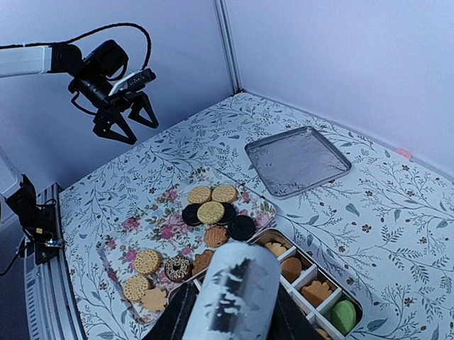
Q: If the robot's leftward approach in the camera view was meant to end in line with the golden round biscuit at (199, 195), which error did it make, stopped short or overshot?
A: stopped short
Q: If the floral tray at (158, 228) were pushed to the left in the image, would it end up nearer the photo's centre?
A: no
